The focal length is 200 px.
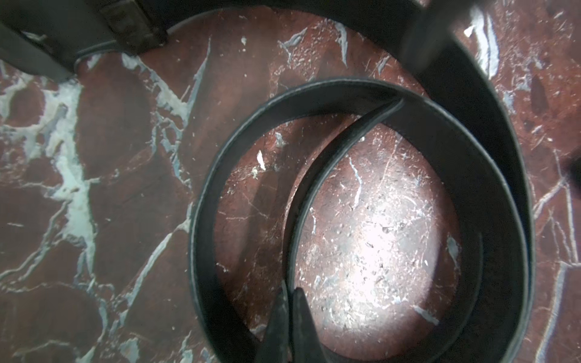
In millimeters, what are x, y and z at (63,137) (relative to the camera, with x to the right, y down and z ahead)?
(-138, -24, 123)

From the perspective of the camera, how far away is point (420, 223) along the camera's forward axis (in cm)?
13.6

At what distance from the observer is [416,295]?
0.433ft

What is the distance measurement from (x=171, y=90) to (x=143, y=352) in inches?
5.81

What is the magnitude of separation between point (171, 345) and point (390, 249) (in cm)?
14.3

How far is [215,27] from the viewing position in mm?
137

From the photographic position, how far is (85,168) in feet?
0.402

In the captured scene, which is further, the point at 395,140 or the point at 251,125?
the point at 395,140

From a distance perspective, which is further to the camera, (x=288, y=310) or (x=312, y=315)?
(x=312, y=315)

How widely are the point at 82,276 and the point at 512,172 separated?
0.829 ft

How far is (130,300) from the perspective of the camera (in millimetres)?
118

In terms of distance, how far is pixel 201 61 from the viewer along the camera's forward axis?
13.4 cm

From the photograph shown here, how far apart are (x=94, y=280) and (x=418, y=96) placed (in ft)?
0.676

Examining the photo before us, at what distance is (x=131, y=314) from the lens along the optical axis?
117 mm

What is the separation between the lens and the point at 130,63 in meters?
0.130

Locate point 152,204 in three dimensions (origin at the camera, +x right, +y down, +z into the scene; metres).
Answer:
(-0.084, 0.014, 0.124)

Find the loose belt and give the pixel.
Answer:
(201,219)

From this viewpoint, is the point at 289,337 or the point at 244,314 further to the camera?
the point at 244,314
